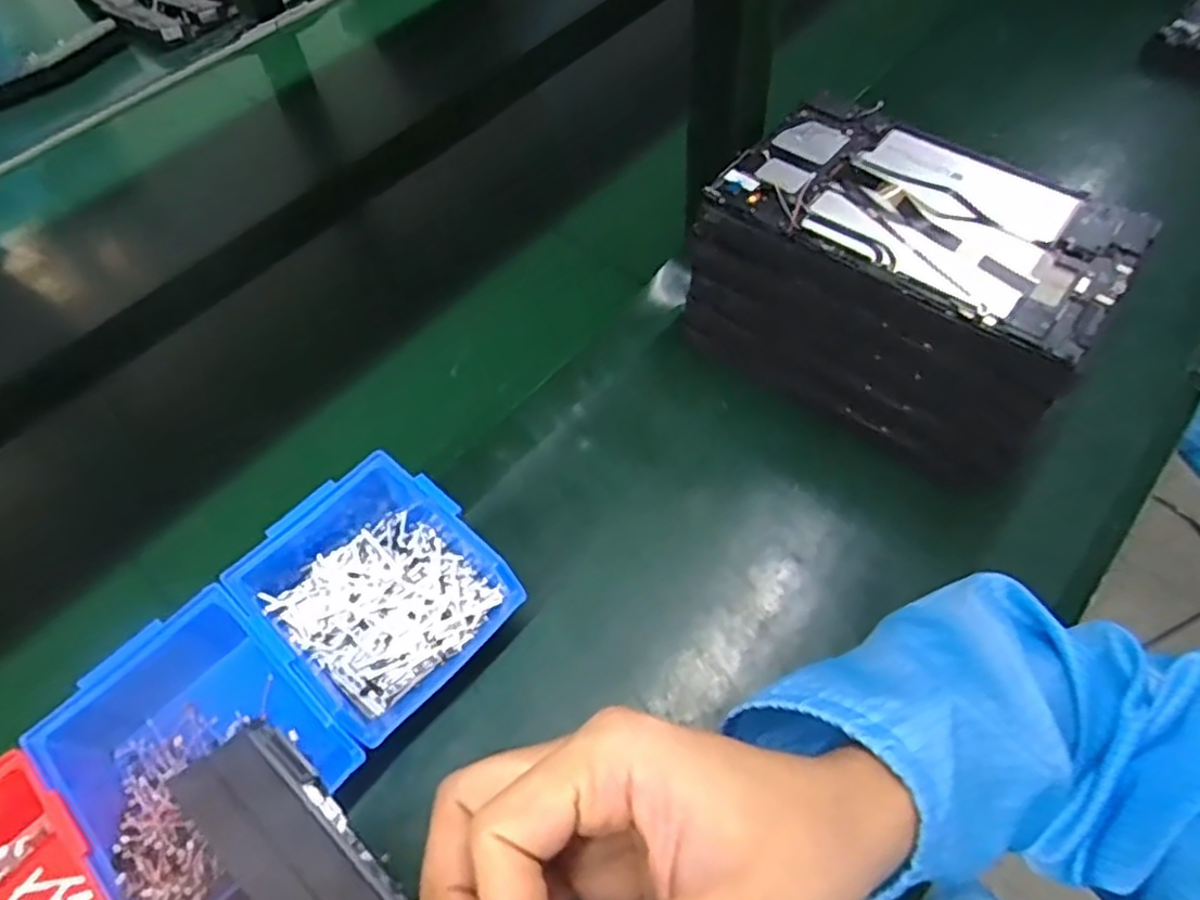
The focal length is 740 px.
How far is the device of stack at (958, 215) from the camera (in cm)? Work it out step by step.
Edges: (751, 147), (1117, 300)
Actual span: about 25.3 cm
Apparent span = sqrt((1117 - 751)^2 + (300 - 147)^2) = 397 px
Distance from the camera = focal length * actual span / apparent span = 740 * 25.3 / 397 = 47.2 cm
